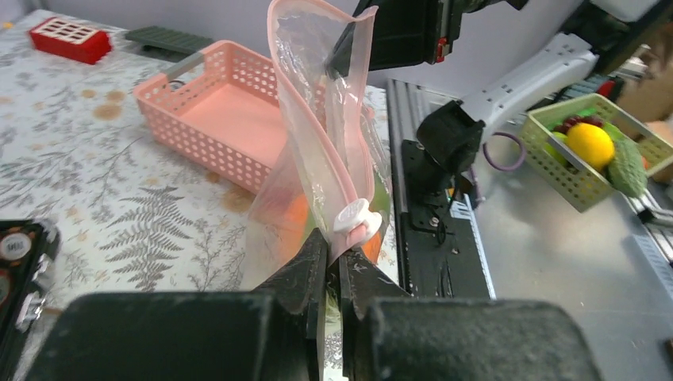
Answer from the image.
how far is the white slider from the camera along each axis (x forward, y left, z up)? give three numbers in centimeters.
11.3, -0.6, -0.7
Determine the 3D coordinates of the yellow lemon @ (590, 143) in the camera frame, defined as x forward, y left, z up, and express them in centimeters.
59.5, -44.4, 9.0
